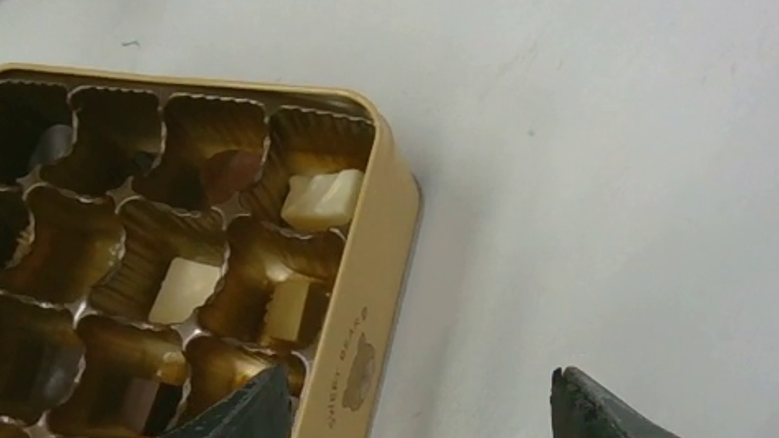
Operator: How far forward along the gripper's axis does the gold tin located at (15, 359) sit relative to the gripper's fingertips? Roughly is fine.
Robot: 7 cm
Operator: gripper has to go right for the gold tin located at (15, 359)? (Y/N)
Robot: N
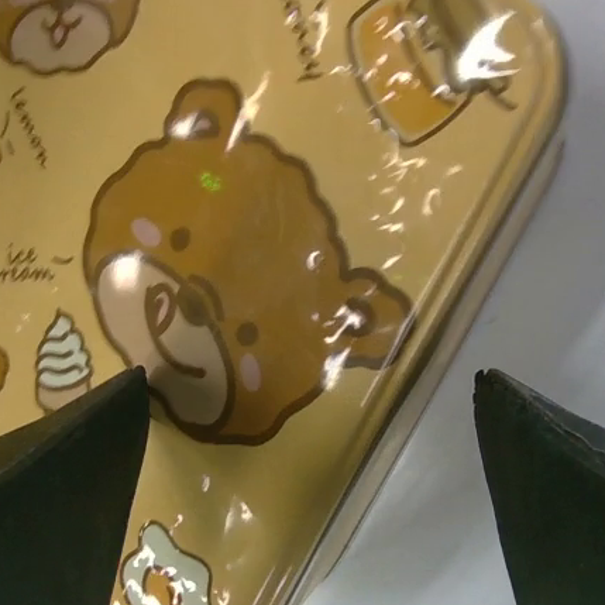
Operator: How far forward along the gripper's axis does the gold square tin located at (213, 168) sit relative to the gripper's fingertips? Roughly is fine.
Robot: 4 cm
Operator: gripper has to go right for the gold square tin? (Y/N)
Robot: N
